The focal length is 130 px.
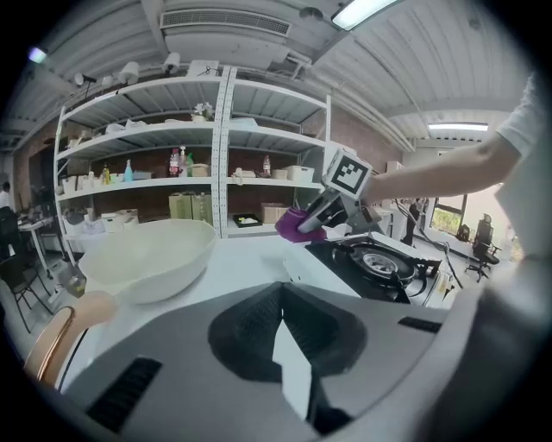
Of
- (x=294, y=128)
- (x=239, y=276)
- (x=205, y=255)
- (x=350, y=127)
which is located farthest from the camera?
(x=350, y=127)

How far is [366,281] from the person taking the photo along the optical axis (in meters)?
0.161

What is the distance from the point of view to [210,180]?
2.960ft

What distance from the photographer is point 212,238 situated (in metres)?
0.293

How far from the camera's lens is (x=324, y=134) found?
1149mm

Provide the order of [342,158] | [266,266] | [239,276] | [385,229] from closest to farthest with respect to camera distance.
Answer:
[342,158] < [239,276] < [266,266] < [385,229]

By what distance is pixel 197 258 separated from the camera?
0.614ft

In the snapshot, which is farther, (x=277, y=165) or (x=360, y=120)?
(x=360, y=120)

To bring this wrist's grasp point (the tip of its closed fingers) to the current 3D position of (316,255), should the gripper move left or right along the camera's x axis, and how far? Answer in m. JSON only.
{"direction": "right", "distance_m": 0.062}

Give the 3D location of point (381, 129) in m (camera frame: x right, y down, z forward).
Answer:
(2.371, -2.103, 2.170)

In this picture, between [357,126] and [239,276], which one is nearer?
[239,276]

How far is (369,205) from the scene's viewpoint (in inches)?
9.38

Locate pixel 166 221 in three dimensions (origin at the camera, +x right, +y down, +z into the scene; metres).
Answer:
(-0.350, 0.001, 0.333)

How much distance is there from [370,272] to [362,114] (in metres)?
3.051

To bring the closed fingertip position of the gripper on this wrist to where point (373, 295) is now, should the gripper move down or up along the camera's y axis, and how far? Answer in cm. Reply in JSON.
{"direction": "down", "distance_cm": 4.3}

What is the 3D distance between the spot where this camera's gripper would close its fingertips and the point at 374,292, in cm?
13.1

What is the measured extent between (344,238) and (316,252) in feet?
0.413

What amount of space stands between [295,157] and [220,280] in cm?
184.8

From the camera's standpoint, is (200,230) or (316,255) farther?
(200,230)

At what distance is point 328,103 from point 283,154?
2.794 ft

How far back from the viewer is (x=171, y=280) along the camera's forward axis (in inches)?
5.92

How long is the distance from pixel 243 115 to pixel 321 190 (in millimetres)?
1319

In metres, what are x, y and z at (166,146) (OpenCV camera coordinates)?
(-1.290, -0.859, 1.098)

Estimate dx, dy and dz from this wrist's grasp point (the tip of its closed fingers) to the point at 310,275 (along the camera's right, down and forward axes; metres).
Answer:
(0.042, 0.031, 0.080)

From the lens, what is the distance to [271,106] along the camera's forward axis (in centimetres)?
117.0

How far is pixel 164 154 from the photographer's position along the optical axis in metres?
1.154

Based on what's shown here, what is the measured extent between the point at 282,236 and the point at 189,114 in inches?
73.54
